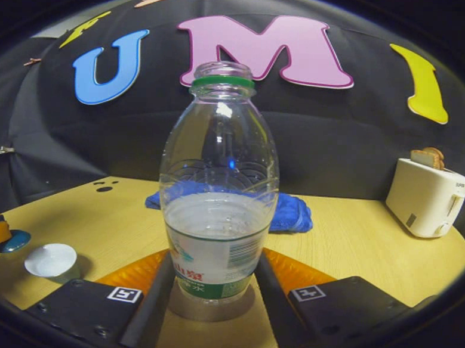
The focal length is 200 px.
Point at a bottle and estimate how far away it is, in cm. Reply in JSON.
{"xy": [219, 165], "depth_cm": 8.5}
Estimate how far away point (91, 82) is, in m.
0.507
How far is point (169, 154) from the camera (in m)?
0.094
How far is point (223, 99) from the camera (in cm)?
8.5
